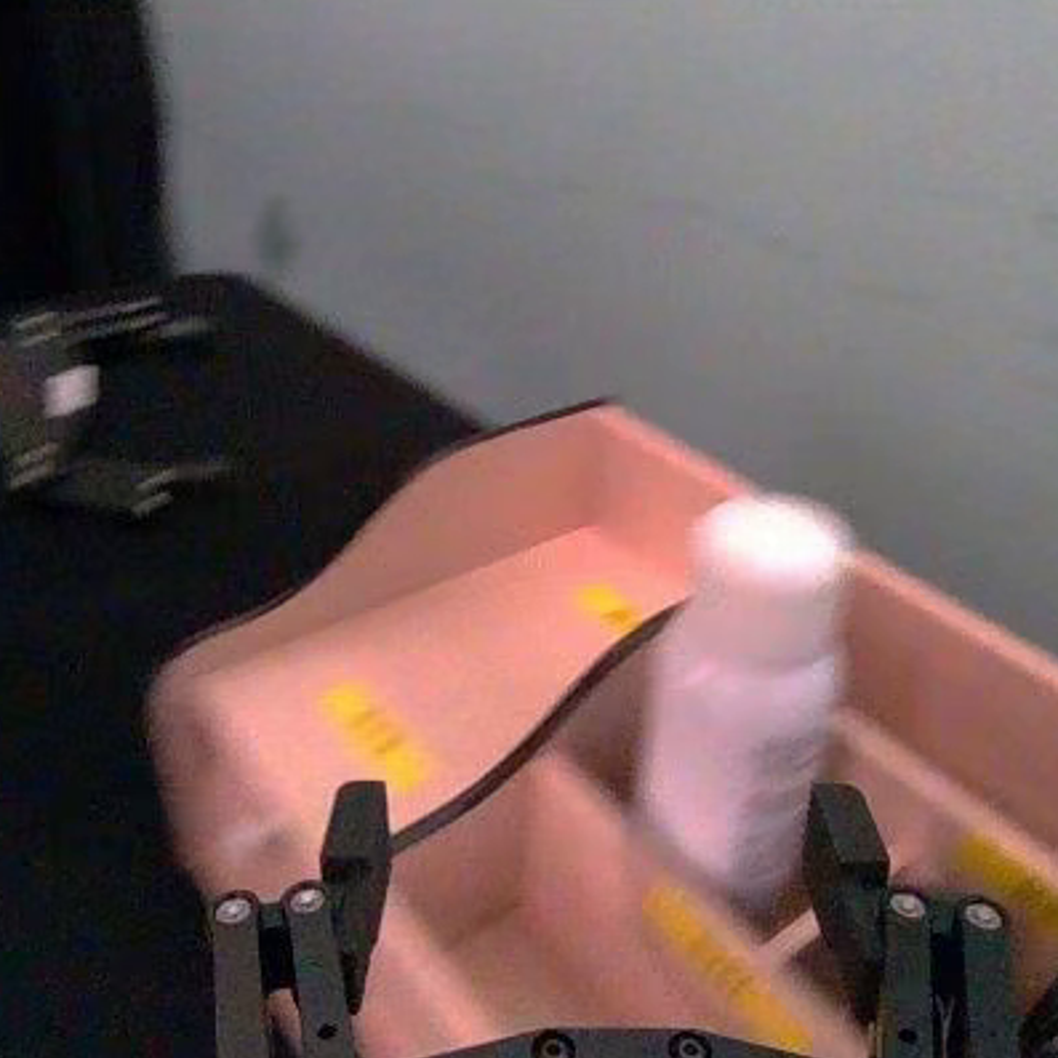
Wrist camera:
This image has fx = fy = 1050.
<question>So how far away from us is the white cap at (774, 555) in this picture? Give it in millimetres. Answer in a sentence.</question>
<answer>The distance from the camera to the white cap at (774, 555) is 226 mm.</answer>
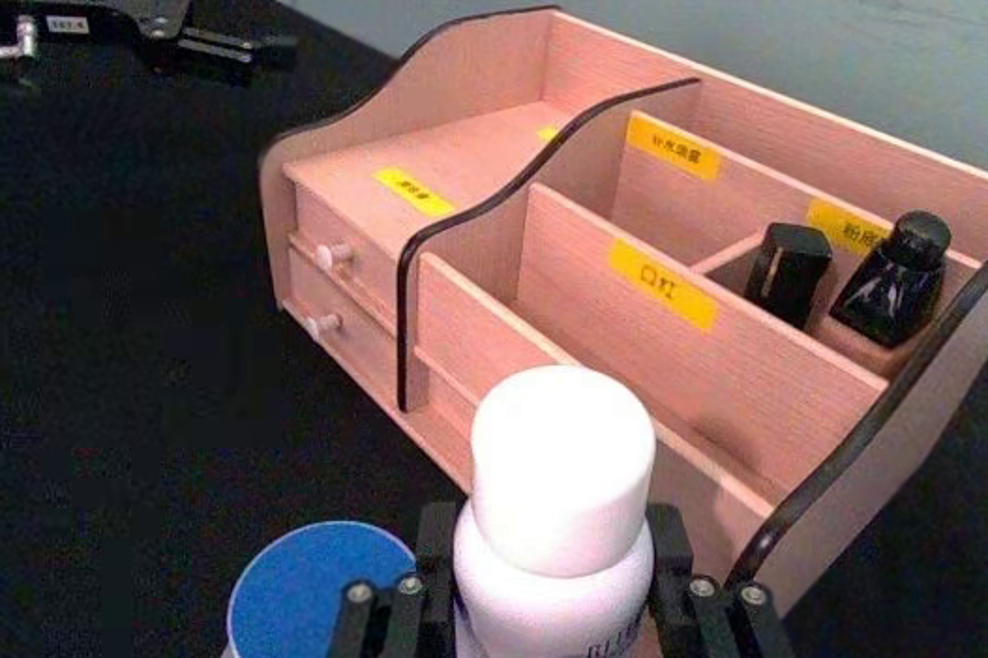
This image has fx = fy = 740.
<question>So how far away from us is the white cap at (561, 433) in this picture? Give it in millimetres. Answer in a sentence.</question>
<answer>The distance from the camera to the white cap at (561, 433) is 128 mm.</answer>
